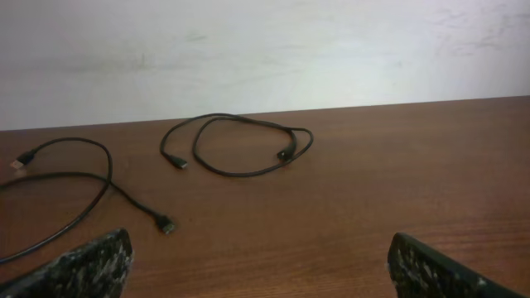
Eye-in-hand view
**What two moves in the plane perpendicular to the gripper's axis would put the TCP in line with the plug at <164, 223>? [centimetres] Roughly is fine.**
12 centimetres left, 15 centimetres down.

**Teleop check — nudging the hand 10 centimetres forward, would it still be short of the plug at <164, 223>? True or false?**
True.

